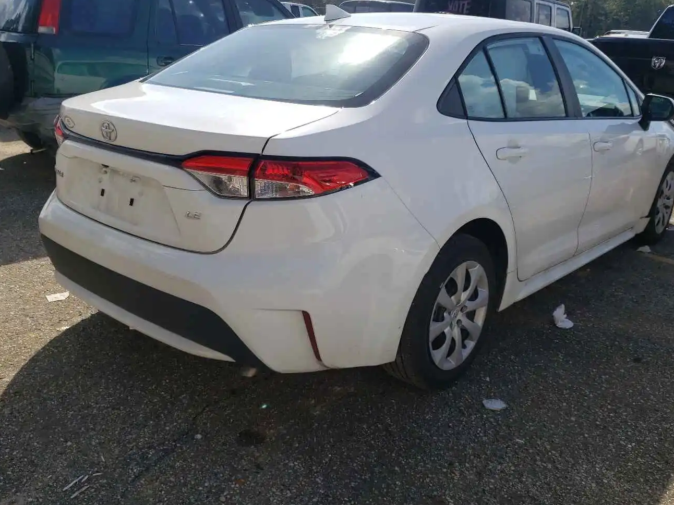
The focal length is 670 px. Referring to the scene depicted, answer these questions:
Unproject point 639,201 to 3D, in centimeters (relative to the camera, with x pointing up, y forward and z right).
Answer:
(35, 465, 210)

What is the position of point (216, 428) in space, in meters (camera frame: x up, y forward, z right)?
(-0.71, 2.72, -0.49)

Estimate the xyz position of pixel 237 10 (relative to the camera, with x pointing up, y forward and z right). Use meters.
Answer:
(2.56, 7.10, -1.06)

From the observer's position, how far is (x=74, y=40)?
569 cm

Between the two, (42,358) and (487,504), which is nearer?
(487,504)

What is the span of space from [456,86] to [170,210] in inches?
53.0

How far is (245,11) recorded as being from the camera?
284 inches

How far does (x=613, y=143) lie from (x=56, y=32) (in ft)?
14.6

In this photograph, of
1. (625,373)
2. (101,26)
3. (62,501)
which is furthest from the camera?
(101,26)

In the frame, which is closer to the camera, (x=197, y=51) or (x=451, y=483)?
(x=451, y=483)

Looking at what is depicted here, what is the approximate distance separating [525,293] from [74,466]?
228cm

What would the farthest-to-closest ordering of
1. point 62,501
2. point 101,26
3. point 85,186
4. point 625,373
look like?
point 101,26 > point 625,373 > point 85,186 > point 62,501

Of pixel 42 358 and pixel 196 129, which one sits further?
pixel 42 358

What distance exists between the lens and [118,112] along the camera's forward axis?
2624 mm

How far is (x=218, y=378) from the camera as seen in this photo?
10.1 ft

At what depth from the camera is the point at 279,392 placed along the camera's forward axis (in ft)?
9.83

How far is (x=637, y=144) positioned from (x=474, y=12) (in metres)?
6.77

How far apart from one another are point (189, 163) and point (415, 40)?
1.24 meters

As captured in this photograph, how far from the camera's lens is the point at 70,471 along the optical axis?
2.42 metres

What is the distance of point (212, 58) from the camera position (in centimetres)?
337

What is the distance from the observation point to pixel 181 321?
246 centimetres

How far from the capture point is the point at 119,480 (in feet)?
7.86

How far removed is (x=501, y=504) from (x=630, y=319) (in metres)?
2.05
